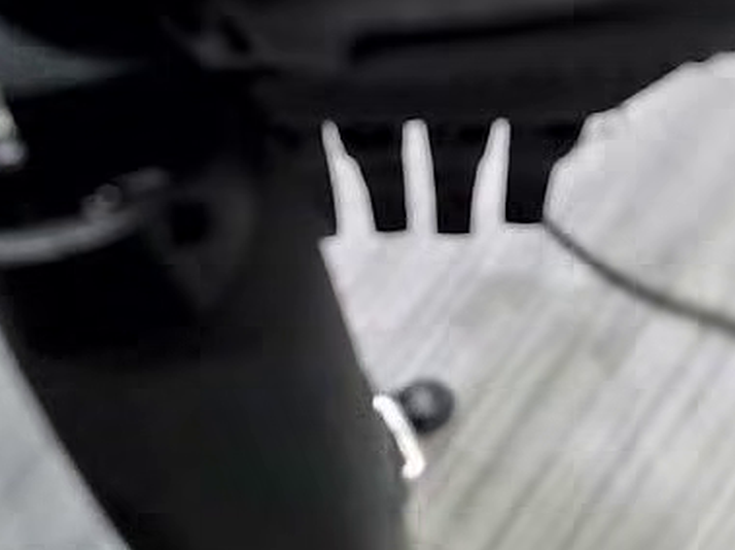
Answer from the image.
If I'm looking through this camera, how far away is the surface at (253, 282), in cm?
6.5 centimeters

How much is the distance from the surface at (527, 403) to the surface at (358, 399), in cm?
57.7 centimeters

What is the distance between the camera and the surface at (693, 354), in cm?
58.1 centimeters

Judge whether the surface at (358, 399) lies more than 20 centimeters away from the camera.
no

